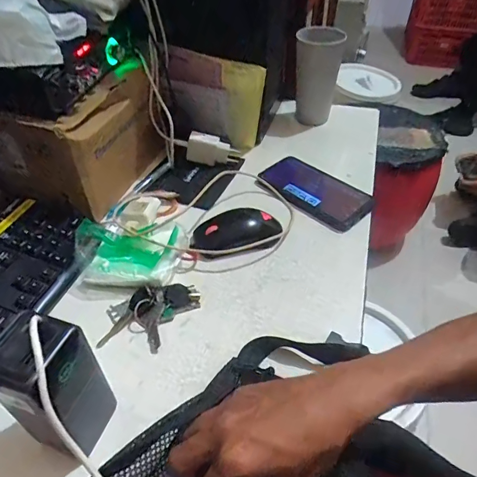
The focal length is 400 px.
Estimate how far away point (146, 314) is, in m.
0.420
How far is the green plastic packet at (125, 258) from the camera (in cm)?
47.0
